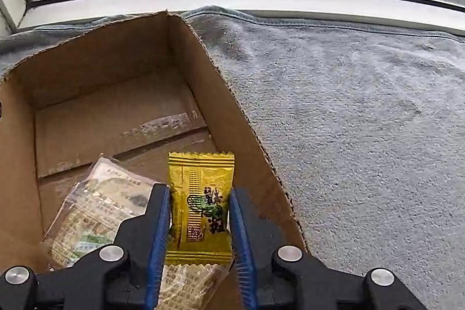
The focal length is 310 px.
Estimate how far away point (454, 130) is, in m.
0.230
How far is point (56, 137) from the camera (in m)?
0.257
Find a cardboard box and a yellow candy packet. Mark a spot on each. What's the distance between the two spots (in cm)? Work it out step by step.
Cardboard box: at (134, 92), depth ~ 28.0 cm
Yellow candy packet: at (201, 178), depth ~ 12.0 cm
Gap in the image plane ~ 7.5 cm
Depth gap = 28.0 - 12.0 = 16.0 cm
Total distance = sqrt(gap in the image plane**2 + depth gap**2) = sqrt(7.5**2 + 16.0**2) = 17.7 cm
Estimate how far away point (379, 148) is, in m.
0.231
